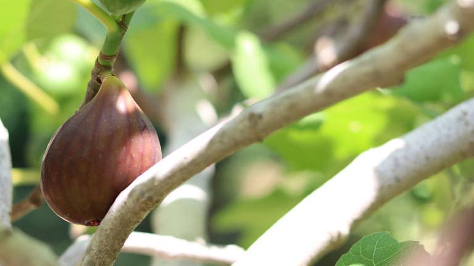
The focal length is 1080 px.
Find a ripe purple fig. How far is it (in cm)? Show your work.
Location: (97, 155)
Opposite edges: (59, 216), (132, 97)
Size in pixels = √((132 − 59)² + (216 − 97)²) = 140 px
Physical size ≈ 5.5 cm
Depth = focal length × physical size ÷ size in pixels = 1080 × 5.5 ÷ 140 = 42.4 cm
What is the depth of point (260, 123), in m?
0.399
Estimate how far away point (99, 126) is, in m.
0.425
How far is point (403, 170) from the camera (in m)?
0.440
